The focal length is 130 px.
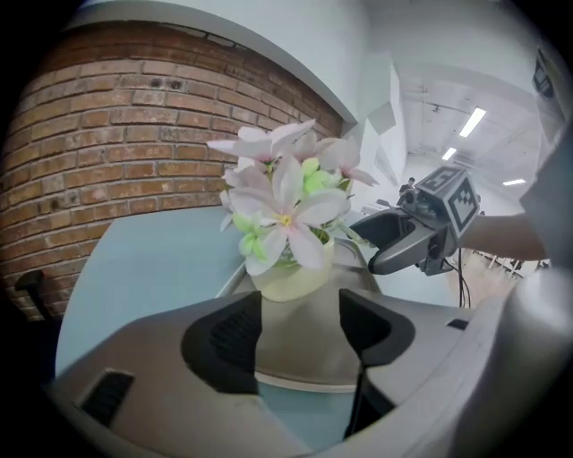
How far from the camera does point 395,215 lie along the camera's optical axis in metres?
0.191

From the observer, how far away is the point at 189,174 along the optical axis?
39.4cm

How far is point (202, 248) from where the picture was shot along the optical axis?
0.248 meters

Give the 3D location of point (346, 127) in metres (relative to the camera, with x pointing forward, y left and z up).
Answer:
(0.852, -0.404, 0.745)

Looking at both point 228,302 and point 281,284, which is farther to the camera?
point 281,284

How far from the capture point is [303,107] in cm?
59.4

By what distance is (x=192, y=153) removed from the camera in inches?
14.63

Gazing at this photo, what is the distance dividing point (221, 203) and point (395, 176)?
3.625 metres

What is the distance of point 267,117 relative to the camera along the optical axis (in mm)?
502

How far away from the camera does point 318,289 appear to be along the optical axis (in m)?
0.192

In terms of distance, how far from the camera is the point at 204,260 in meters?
0.216

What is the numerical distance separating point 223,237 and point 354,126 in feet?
3.630

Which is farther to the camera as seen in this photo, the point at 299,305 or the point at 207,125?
the point at 207,125

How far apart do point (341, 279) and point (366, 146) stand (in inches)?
42.68

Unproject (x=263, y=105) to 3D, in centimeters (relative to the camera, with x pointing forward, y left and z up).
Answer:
(46.3, 12.9, 52.3)

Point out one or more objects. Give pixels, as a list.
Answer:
- tray (310, 354)

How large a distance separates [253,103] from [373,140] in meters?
1.011

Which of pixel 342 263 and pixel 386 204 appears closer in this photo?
pixel 342 263
